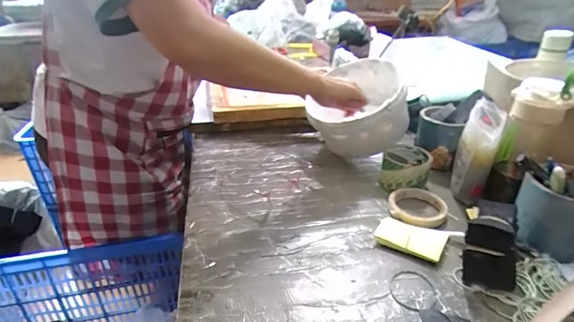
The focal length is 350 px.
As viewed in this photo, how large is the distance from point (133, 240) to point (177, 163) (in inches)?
7.76

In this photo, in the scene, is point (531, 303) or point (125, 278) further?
point (125, 278)

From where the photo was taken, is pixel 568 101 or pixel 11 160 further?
pixel 11 160

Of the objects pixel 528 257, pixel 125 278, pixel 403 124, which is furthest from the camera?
pixel 125 278

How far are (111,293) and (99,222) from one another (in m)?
0.220

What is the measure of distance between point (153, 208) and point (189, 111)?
0.222m

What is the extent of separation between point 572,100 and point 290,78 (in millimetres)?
392

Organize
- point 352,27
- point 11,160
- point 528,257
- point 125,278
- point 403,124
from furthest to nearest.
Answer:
point 11,160 > point 352,27 > point 125,278 > point 403,124 > point 528,257

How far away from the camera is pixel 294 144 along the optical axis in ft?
2.719

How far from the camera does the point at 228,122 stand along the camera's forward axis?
2.821 feet

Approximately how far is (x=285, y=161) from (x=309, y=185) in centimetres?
10.1

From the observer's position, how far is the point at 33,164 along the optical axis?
128.6cm

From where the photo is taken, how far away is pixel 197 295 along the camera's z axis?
444mm

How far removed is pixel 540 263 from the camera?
1.557 feet

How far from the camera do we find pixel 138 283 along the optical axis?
2.767ft

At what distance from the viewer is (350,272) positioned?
484mm

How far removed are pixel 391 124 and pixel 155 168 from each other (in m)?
0.491

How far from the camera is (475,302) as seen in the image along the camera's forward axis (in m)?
0.437

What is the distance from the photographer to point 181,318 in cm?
41.6

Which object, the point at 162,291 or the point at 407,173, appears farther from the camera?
the point at 162,291

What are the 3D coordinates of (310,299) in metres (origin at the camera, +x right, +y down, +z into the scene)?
(0.030, 0.174, 0.445)

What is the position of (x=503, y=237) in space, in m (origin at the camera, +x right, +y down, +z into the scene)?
(0.262, 0.093, 0.428)

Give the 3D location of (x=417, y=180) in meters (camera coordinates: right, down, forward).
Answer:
(0.235, 0.035, 0.637)
